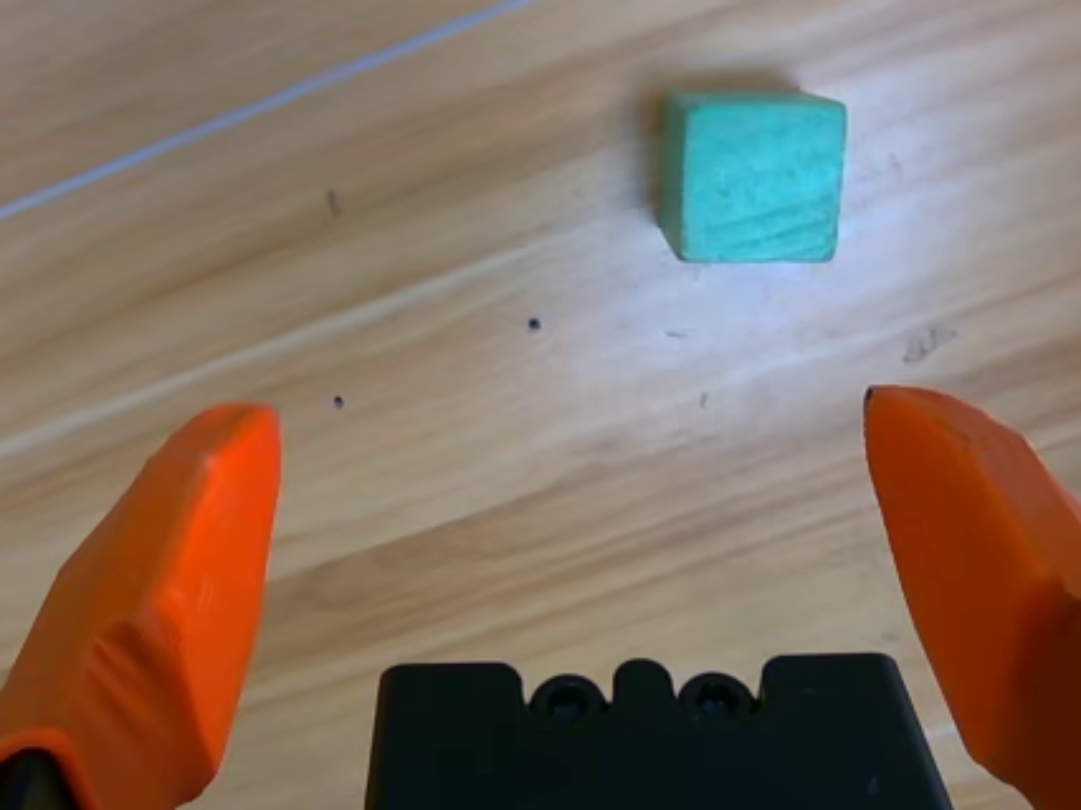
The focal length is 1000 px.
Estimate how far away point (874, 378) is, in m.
0.312
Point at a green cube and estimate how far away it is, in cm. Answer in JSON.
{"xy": [753, 173], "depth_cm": 25.0}
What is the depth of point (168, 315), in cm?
30.8
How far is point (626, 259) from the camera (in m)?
0.300
